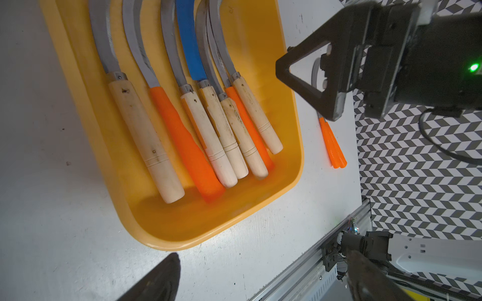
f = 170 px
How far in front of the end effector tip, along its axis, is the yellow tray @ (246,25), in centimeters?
It's 27.9 centimeters.

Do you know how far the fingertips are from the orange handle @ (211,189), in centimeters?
Estimated at 13.9 centimeters.

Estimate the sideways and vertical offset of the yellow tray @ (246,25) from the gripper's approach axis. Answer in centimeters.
The alignment correction needed for the yellow tray @ (246,25) in the end effector's frame is 0.6 centimeters to the left and 14.5 centimeters up.

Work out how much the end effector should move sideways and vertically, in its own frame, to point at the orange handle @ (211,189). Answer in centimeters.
Move 5.1 centimeters to the left and 4.9 centimeters down.

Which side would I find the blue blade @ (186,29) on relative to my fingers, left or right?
Left!

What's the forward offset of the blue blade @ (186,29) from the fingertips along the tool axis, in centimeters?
20.7 centimeters along the approach axis.

